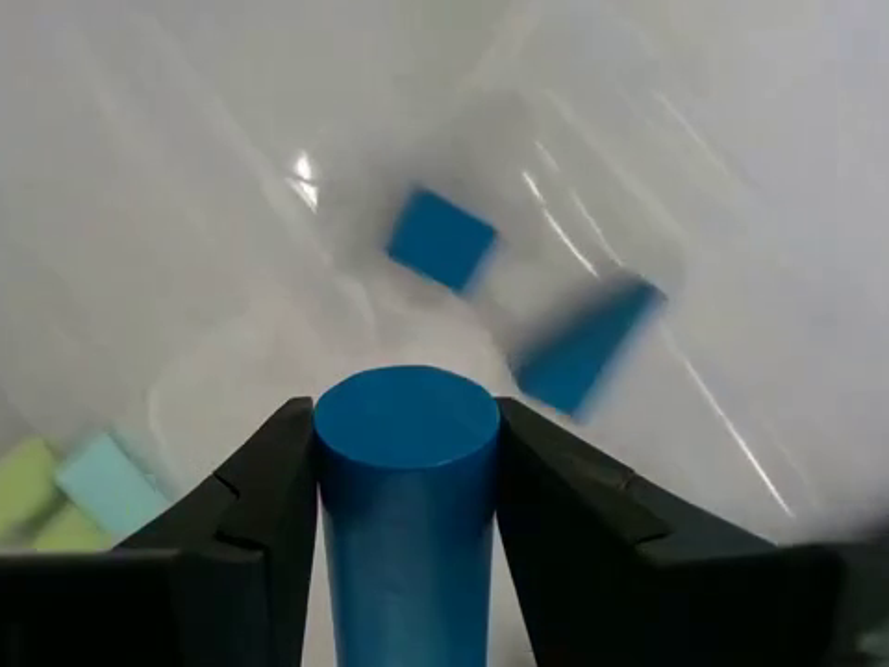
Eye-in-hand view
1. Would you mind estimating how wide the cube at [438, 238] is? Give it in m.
0.037 m
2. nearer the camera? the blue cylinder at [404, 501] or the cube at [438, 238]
the blue cylinder
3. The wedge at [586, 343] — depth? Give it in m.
0.242 m
